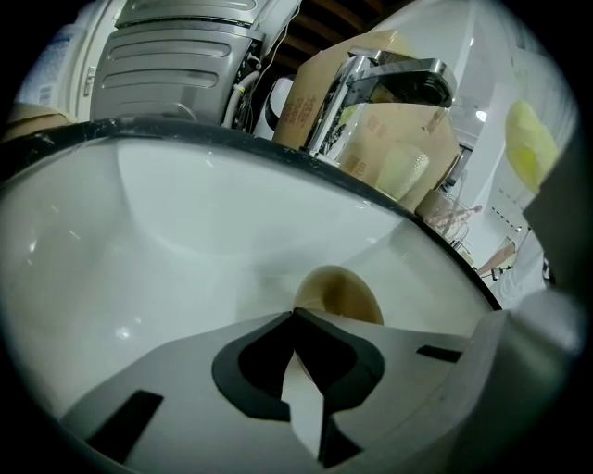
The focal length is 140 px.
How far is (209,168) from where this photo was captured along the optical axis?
9.3cm

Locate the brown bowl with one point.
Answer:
(345, 291)

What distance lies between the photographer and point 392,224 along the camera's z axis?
0.216 metres

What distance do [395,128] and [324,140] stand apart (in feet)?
0.724

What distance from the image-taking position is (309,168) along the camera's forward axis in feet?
0.377

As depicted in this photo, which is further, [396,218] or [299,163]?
[396,218]

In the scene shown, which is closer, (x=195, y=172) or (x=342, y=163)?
(x=195, y=172)

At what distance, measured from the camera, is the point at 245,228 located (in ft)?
0.439

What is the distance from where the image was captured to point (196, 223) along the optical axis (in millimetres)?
113

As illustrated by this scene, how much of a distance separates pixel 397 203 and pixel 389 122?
18.7cm

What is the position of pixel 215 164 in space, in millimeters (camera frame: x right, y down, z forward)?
(-63, -56, 93)

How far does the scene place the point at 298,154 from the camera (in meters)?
0.103

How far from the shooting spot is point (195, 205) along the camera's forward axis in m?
0.104

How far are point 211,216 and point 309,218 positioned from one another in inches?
3.91

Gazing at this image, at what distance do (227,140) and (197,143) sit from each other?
0.075 ft

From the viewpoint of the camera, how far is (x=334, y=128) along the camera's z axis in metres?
0.141

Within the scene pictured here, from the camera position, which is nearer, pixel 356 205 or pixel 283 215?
pixel 283 215

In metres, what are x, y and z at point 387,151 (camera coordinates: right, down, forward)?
(0.208, -0.194, 0.257)
